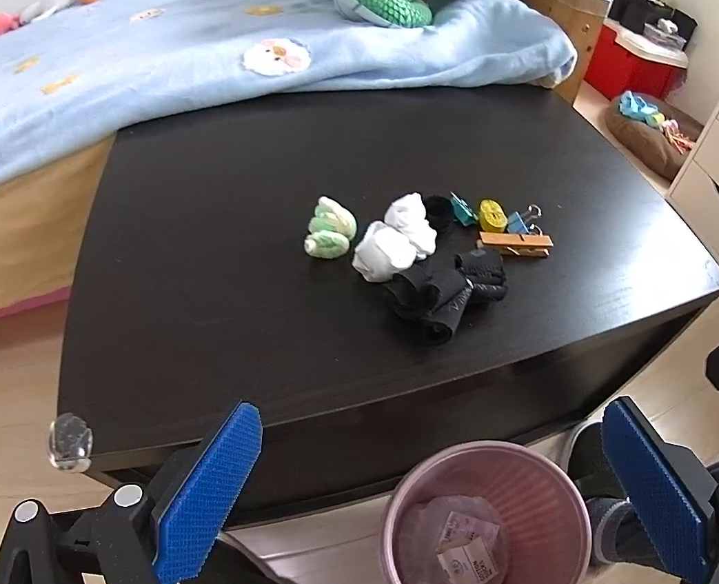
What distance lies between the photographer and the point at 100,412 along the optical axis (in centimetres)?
23.3

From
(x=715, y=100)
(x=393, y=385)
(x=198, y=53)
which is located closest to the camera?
(x=393, y=385)

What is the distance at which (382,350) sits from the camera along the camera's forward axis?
266 millimetres

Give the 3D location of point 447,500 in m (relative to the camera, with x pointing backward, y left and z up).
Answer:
(-0.515, -0.109, -0.282)

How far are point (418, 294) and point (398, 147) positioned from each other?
207 mm

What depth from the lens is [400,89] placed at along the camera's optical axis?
485mm

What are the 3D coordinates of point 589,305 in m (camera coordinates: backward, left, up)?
(-0.289, -0.174, -0.010)

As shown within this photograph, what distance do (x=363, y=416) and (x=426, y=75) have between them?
16.62 inches

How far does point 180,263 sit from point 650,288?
1.262 ft

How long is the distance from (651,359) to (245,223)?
0.48 meters

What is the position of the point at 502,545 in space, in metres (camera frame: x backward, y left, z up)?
(-0.476, -0.180, -0.346)

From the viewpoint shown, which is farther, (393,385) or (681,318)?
(681,318)

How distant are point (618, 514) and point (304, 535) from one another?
415mm

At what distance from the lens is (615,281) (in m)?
0.30

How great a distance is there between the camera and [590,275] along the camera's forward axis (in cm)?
30.6

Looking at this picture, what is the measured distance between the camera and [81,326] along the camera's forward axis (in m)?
0.27

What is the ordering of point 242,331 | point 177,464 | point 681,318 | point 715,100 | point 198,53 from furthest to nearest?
point 715,100 > point 198,53 > point 681,318 > point 242,331 > point 177,464

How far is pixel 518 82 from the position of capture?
1.640 ft

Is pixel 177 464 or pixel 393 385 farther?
pixel 393 385

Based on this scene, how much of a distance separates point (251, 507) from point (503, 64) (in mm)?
662

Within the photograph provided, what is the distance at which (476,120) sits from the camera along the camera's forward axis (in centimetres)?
44.5

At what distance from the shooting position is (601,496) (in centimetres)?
45.3

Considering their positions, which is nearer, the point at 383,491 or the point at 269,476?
the point at 269,476
